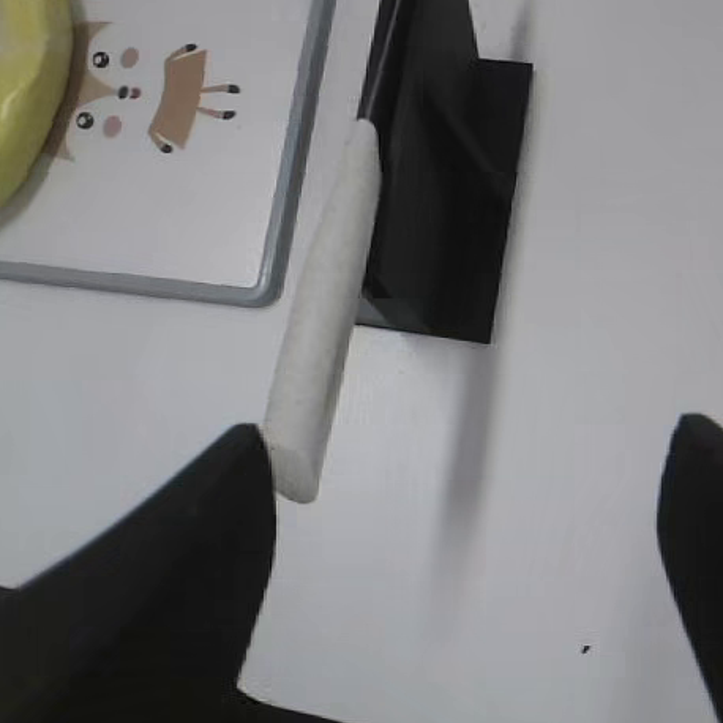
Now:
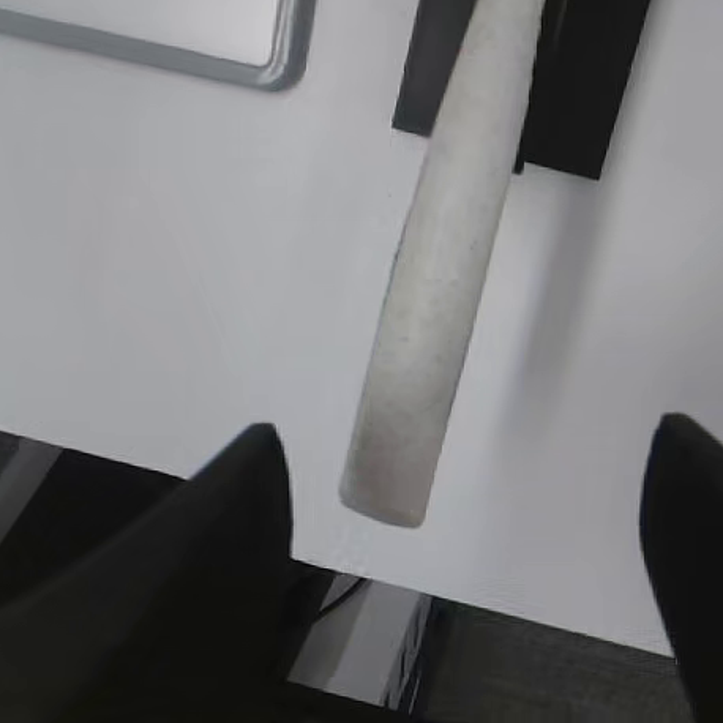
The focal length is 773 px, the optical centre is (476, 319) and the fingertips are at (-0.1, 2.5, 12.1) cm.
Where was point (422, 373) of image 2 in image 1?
[307, 346]
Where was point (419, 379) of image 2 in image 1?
[305, 350]
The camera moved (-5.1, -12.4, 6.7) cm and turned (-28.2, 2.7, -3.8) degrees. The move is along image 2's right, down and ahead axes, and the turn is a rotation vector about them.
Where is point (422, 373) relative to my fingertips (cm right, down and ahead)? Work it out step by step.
Match in image 1: (307, 346)
Lens distortion: small
Without the rotation = (307, 346) rotated by (28.2, -2.7, 3.8) degrees = (257, -79)
Parallax in y = -79 - 373 = -452 px
Pixels from centre = -79 - 319 = -398 px
Depth = (focal length × move down - pixels from centre × move ahead) / parallax = (773 × (-12.4) - (-398) × 6.7) / (-452) = (-9585.2 - (-2666.6)) / (-452) = -6918.6 / (-452) = 15.3 cm
Right of the camera = (x - centre x) × depth / focal length = (422 - 476) × 15.3 / 773 = -1.1 cm
Down from the camera = (y - centre y) × depth / focal length = (373 - 319) × 15.3 / 773 = 1.1 cm
From the fingertips = (right, down, depth) - fingertips = (-1.1, 1.1, 15.3) - (-0.1, 2.5, 12.1) = (-1.0, -1.4, 3.2) cm
Between the fingers? no
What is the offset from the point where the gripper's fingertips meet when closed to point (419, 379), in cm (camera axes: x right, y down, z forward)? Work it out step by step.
Match in image 1: (305, 350)
Lens distortion: small
Without the rotation = (305, 350) rotated by (28.2, -2.7, 3.8) degrees = (255, -74)
Parallax in y = -74 - 379 = -453 px
Pixels from centre = -74 - 319 = -393 px
Depth = (focal length × move down - pixels from centre × move ahead) / parallax = (773 × (-12.4) - (-393) × 6.7) / (-453) = (-9585.2 - (-2633.1)) / (-453) = -6952.1 / (-453) = 15.3 cm
Right of the camera = (x - centre x) × depth / focal length = (419 - 476) × 15.3 / 773 = -1.1 cm
Down from the camera = (y - centre y) × depth / focal length = (379 - 319) × 15.3 / 773 = 1.2 cm
From the fingertips = (right, down, depth) - fingertips = (-1.1, 1.2, 15.3) - (-0.1, 2.5, 12.1) = (-1.0, -1.3, 3.2) cm
Between the fingers? no
